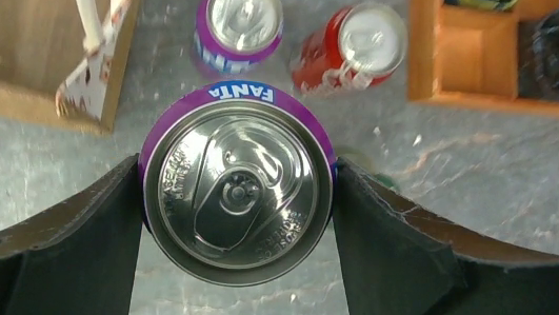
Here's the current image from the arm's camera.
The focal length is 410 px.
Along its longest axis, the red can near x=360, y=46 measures 3.7 in.
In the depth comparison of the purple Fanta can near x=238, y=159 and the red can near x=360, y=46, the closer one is the purple Fanta can.
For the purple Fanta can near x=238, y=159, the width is 2.2 in.
